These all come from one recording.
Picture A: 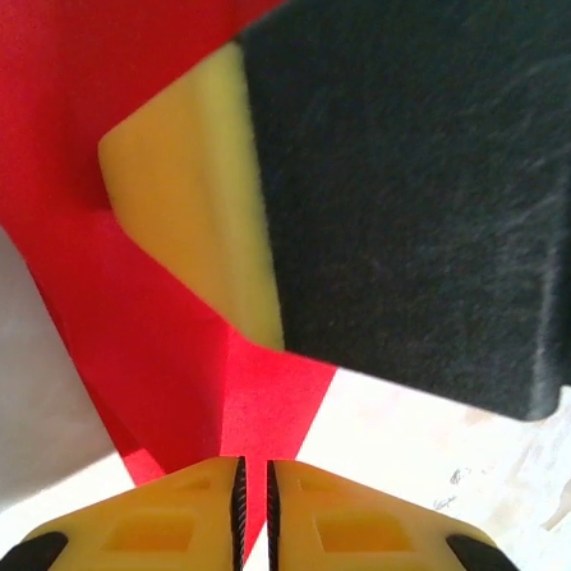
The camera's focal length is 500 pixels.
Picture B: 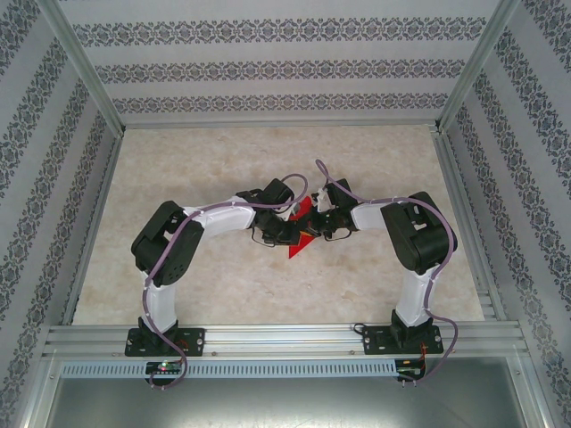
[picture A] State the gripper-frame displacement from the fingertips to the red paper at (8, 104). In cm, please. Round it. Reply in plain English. 4 centimeters to the left, 7 centimeters up and 1 centimeter forward, relative to the hand.
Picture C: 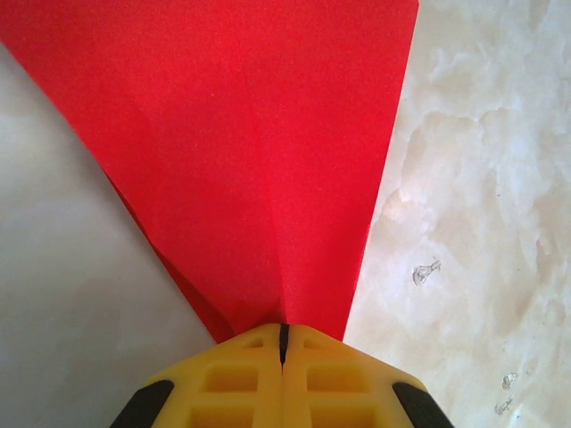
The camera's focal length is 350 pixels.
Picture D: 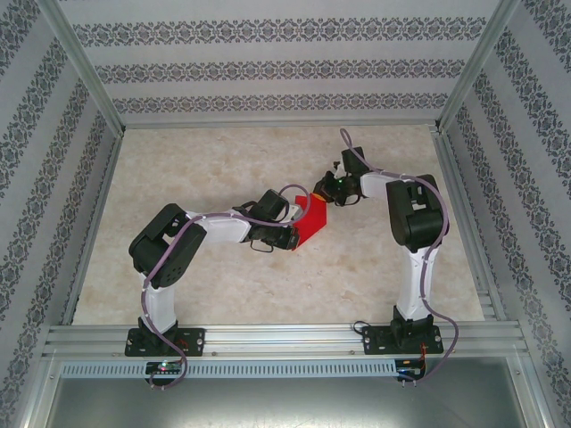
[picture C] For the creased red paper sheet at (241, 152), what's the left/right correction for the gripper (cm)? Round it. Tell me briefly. Roughly 1 centimeter to the left.
